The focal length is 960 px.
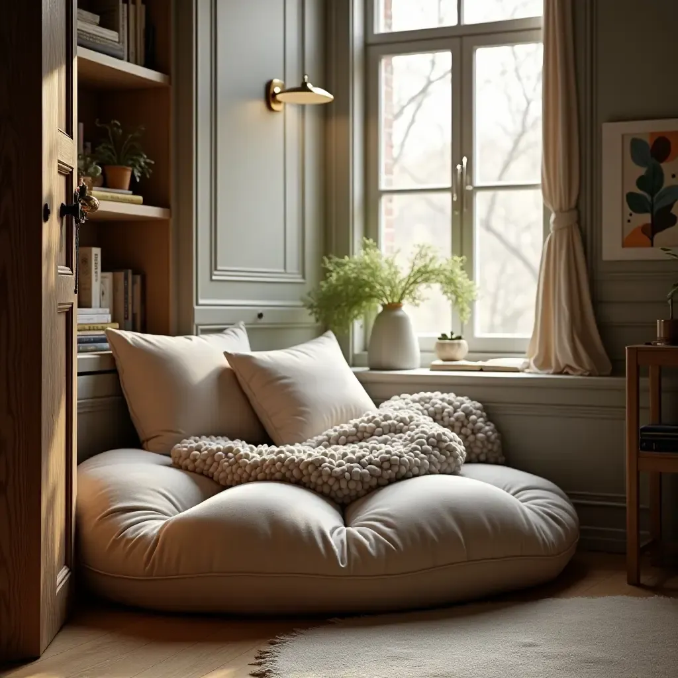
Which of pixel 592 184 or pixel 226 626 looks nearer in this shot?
pixel 226 626

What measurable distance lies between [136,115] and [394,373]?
58.4 inches

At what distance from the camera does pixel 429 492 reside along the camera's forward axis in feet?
9.81

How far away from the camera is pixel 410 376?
4.04 metres

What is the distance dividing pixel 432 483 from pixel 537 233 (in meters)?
1.64

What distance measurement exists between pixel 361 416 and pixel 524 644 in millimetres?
1317

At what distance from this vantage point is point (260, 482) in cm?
310

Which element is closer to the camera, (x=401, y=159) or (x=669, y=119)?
(x=669, y=119)

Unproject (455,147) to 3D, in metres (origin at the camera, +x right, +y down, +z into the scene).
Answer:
(0.53, -0.88, 4.43)

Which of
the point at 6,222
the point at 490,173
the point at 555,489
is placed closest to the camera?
the point at 6,222

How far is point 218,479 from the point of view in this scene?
318cm

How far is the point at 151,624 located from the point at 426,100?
2.79 metres

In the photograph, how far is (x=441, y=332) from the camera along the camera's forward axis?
4.50 m

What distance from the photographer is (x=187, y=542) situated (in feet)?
8.98

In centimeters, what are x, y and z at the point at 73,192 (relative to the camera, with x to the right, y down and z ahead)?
(-76, -42, 276)

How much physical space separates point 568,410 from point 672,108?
1277 mm

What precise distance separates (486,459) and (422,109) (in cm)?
174

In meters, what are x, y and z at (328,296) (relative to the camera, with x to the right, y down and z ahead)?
(-0.04, -0.18, 4.21)

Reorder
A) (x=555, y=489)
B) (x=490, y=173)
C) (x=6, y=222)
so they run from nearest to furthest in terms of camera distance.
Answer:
(x=6, y=222) → (x=555, y=489) → (x=490, y=173)

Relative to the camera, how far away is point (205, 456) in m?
3.22

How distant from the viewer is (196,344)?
3.56 metres

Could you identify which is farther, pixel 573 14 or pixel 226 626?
pixel 573 14

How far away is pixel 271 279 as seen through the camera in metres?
4.17
